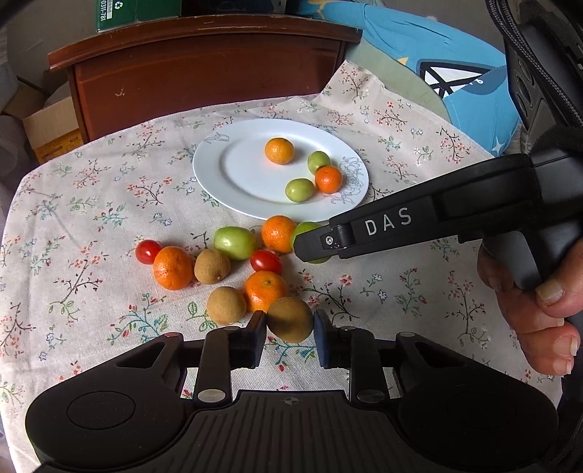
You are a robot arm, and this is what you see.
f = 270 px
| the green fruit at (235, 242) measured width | 3 centimetres |
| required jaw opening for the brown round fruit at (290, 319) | 3 centimetres |
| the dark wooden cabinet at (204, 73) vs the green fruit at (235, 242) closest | The green fruit |
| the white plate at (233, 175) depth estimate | 28 centimetres |
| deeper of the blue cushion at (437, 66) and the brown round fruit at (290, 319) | The blue cushion |
